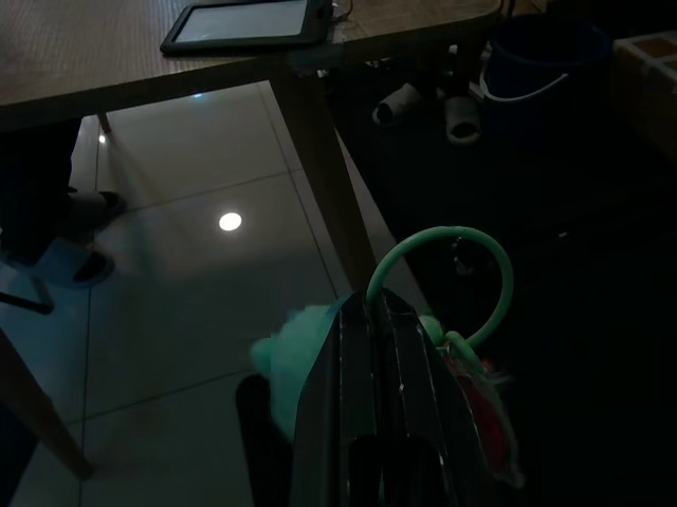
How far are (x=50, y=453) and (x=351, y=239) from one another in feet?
2.51

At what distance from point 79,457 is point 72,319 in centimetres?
36.3

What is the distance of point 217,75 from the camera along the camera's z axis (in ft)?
0.83

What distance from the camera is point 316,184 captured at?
49.8 cm

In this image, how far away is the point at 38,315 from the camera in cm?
101.4

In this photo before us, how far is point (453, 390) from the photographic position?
74mm

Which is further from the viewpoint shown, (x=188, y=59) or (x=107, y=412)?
(x=107, y=412)

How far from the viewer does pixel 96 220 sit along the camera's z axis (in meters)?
1.17

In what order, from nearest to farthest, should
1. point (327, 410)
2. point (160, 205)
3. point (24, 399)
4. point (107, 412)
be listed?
point (327, 410) < point (24, 399) < point (107, 412) < point (160, 205)

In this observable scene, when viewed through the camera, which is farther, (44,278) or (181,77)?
(44,278)

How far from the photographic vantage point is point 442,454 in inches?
2.46

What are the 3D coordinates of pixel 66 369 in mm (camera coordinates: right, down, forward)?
(-603, 258, 926)

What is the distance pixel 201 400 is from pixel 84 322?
37.0cm

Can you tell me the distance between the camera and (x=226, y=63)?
0.25 metres

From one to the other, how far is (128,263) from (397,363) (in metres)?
1.17

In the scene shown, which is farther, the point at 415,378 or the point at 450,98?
the point at 450,98

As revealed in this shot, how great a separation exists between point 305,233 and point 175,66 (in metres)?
0.88

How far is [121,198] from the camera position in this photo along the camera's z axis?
1.23m

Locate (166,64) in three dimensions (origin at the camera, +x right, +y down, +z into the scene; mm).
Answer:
(-105, -114, 256)

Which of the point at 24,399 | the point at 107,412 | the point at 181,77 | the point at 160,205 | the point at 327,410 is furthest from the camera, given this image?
the point at 160,205

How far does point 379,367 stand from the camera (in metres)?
0.08

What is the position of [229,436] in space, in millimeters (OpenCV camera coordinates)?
(-217, 361, 826)

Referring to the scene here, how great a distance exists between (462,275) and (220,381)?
0.59 metres
